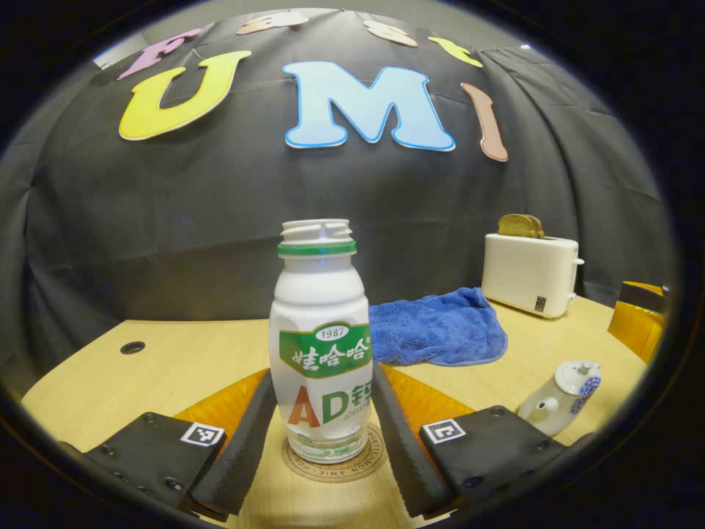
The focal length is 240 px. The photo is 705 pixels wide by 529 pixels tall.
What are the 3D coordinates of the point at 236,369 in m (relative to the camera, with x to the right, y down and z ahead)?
(-0.162, 0.171, 0.278)

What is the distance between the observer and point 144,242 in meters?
0.34

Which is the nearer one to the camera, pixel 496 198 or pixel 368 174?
pixel 368 174

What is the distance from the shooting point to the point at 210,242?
38.2 centimetres

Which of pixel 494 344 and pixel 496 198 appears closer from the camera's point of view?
pixel 494 344

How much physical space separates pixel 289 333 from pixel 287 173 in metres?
0.39

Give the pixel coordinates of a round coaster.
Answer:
(335, 471)

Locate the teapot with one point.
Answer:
(559, 400)

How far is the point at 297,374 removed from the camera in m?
0.09

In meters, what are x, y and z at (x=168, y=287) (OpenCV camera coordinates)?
(-0.373, 0.053, 0.376)

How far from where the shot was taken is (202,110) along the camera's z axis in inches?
12.03

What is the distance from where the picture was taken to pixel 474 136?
0.50 metres

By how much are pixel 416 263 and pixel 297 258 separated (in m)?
0.45

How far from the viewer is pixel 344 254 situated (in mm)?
98

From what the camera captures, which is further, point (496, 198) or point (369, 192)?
point (496, 198)

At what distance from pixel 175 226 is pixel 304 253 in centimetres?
41.4

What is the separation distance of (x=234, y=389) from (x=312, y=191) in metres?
0.39

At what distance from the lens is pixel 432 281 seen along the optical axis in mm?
542

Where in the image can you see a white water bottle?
(323,345)

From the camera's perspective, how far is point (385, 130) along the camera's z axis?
42.2cm
